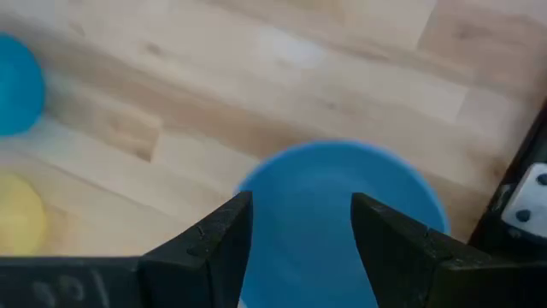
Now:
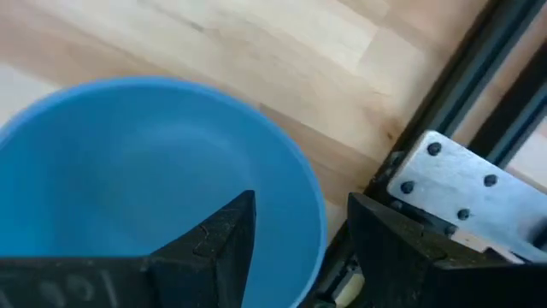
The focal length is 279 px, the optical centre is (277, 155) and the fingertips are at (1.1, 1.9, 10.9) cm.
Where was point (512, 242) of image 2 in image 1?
out of view
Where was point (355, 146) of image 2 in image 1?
[465, 184]
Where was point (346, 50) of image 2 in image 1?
[444, 107]
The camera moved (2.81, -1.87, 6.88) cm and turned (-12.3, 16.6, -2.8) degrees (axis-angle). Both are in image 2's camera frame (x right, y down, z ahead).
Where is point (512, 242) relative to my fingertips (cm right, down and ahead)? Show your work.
In image 1: out of view, so can't triangulate
Depth by eye ≈ 20.8 cm
Right of the camera ≈ 17.7 cm
Down from the camera ≈ 6.5 cm
Offset = (right, down, depth) - fingertips = (17.7, 6.5, 20.8) - (1.1, 1.9, 10.9) = (16.6, 4.6, 9.9) cm
Between the fingers? no
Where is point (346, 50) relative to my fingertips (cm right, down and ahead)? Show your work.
In image 1: (444, 107)
Lens distortion: small, but the shift is too small to rely on once the turn is undone
Depth by eye ≈ 17.2 cm
Right of the camera = (x - centre x) × depth / focal length = (346 - 277) × 17.2 / 279 = 4.3 cm
Down from the camera = (y - centre y) × depth / focal length = (50 - 155) × 17.2 / 279 = -6.5 cm
Offset = (right, down, depth) - fingertips = (4.3, -6.5, 17.2) - (1.1, 1.9, 10.9) = (3.2, -8.4, 6.3) cm
Between the fingers? no
